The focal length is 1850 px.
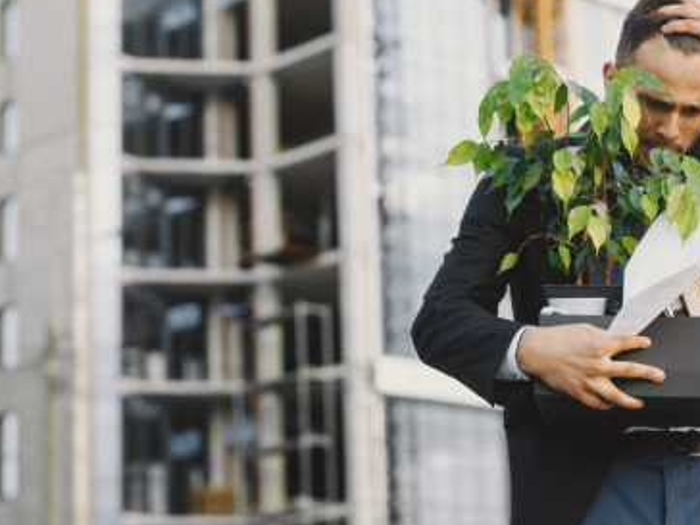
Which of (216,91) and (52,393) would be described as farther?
(216,91)

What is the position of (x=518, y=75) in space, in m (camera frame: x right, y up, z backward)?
(0.28, 0.31, -3.09)

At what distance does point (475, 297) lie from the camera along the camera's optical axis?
10.6ft

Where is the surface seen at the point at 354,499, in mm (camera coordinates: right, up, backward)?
(137, -6725, -52584)

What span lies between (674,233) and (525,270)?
402 millimetres

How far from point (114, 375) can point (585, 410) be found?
175 feet

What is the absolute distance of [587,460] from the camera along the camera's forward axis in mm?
2991

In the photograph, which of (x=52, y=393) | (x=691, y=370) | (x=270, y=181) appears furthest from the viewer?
(x=270, y=181)

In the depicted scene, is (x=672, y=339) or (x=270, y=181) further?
(x=270, y=181)

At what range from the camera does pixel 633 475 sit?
3.00m

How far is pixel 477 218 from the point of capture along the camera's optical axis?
10.6 feet

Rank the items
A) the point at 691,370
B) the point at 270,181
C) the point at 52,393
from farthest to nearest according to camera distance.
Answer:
1. the point at 270,181
2. the point at 52,393
3. the point at 691,370

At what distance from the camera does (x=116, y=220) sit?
56.9 m

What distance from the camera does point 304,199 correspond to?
59352 mm

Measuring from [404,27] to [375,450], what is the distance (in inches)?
506

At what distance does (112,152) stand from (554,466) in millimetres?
54857

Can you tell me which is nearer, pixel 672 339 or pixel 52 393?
pixel 672 339

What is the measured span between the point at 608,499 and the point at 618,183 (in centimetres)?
51

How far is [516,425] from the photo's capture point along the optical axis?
10.2 feet

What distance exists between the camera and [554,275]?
126 inches

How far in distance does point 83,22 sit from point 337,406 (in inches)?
574

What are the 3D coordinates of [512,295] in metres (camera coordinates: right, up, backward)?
(0.29, -0.06, -3.37)

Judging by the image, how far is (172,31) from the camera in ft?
200
